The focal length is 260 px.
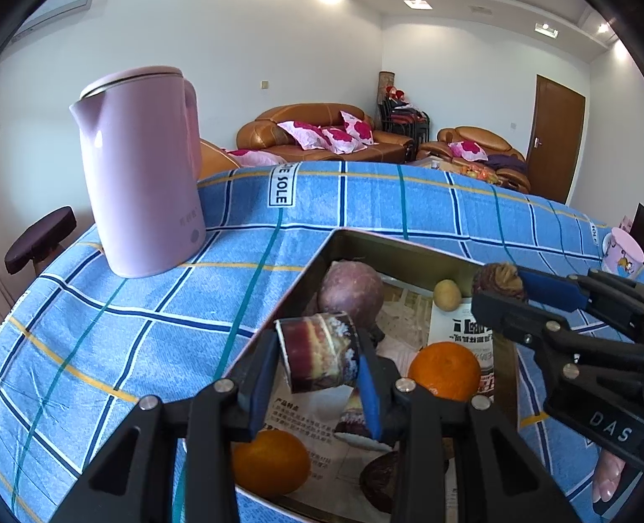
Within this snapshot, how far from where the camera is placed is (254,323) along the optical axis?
189mm

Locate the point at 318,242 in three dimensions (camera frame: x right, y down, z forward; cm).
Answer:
(-0.4, -2.1, 28.5)

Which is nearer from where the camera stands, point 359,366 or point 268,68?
point 359,366

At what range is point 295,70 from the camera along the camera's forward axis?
7.494ft

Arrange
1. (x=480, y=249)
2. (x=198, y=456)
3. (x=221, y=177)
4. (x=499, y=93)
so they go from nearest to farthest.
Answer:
(x=198, y=456)
(x=480, y=249)
(x=221, y=177)
(x=499, y=93)

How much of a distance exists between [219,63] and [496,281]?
2.548 meters

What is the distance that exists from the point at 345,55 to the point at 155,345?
3.917 metres

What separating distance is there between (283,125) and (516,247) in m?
2.239

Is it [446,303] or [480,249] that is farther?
[480,249]

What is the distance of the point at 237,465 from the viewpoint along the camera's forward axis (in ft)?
0.265

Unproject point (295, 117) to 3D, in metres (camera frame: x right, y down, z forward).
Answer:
(-0.252, -1.442, 2.257)

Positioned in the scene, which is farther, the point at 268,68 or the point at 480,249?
the point at 268,68

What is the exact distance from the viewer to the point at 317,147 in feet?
6.604

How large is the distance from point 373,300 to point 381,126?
4.163 m

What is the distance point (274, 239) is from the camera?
287 mm

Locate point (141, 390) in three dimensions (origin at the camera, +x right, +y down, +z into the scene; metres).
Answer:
(-0.125, 0.089, 0.128)

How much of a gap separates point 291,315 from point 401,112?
399.1 cm

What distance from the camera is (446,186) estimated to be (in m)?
0.318

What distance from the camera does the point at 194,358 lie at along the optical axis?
0.512 ft

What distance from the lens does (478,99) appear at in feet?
9.078

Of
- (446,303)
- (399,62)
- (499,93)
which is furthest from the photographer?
(399,62)

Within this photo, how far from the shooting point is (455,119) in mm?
3160

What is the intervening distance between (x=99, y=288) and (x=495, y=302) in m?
0.348
